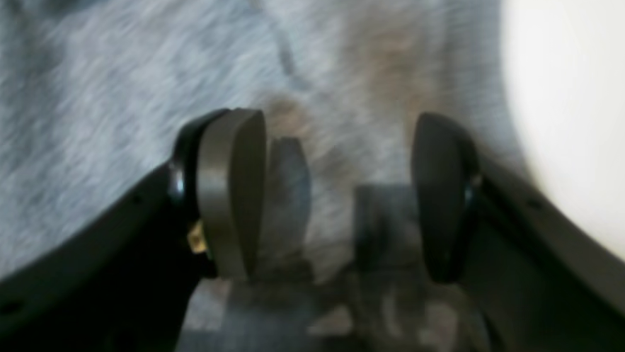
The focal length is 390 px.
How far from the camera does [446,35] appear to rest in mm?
145

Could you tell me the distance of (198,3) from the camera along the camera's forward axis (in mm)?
154

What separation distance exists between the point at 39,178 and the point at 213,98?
7.8 centimetres

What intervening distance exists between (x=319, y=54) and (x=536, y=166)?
0.093 meters

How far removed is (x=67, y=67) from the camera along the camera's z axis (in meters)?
0.161

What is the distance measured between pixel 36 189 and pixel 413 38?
0.520ft

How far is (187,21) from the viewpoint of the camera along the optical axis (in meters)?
0.155

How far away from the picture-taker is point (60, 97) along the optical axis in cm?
16.1

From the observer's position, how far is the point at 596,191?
0.142m

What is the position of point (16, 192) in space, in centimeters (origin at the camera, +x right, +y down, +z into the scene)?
(-11.7, 0.6, 16.0)

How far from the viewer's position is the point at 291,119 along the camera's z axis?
0.136 m

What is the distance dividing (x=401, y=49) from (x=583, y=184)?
0.087m

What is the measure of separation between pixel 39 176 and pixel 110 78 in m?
0.047

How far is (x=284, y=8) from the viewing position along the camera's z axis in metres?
0.150

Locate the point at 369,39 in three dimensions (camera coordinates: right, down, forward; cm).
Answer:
(2.2, -5.2, 14.5)

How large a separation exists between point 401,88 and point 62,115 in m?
0.134

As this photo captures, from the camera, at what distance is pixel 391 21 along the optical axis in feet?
0.477

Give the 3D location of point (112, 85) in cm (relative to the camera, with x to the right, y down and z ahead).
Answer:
(-7.9, -3.6, 15.8)
